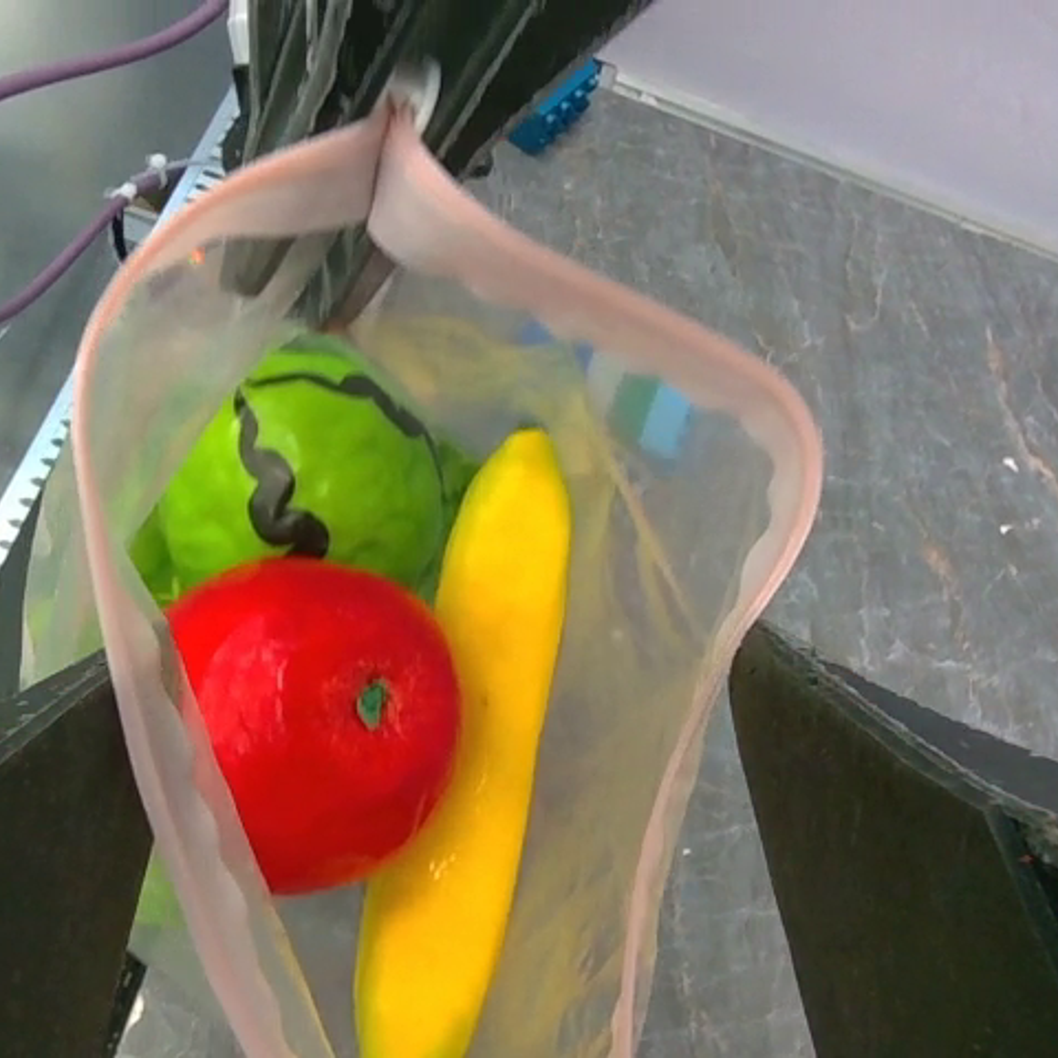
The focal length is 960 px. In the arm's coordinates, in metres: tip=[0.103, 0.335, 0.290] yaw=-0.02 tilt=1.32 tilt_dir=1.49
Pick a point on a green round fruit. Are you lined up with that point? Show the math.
Green round fruit: at (309, 474)
Going straight down, the gripper lands at: (402, 714)
Offset right in the picture: about -0.022 m
Offset up in the picture: about 0.053 m
Picture right, in the arm's axes = (cos(yaw), sin(yaw)) = (cos(-0.02), sin(-0.02)) = (1.000, -0.020)
Picture up, in the arm's axes = (-sin(yaw), cos(yaw)) = (0.020, 1.000)
Move = offset right * picture right + offset up * picture up = -0.022 * (1.000, -0.020) + 0.053 * (0.020, 1.000) = (-0.021, 0.053) m
Goal = tip + move = (0.103, 0.335) + (-0.021, 0.053) = (0.082, 0.388) m
Length of the move = sqrt((-0.021)^2 + 0.053^2) = 0.057 m
Lined up (within 0.02 m)? 0.057 >= 0.02, so no
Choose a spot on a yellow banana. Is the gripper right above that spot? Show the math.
Yellow banana: at (439, 893)
Going straight down, the gripper lands at: (402, 714)
Offset right in the picture: about 0.016 m
Offset up in the picture: about -0.032 m
Picture right, in the arm's axes = (cos(yaw), sin(yaw)) = (cos(-0.02), sin(-0.02)) = (1.000, -0.020)
Picture up, in the arm's axes = (-sin(yaw), cos(yaw)) = (0.020, 1.000)
Move = offset right * picture right + offset up * picture up = 0.016 * (1.000, -0.020) + (-0.032) * (0.020, 1.000) = (0.015, -0.032) m
Goal = tip + move = (0.103, 0.335) + (0.015, -0.032) = (0.118, 0.303) m
Length of the move = sqrt(0.015^2 + (-0.032)^2) = 0.035 m
Lined up (within 0.02 m)? 0.035 >= 0.02, so no
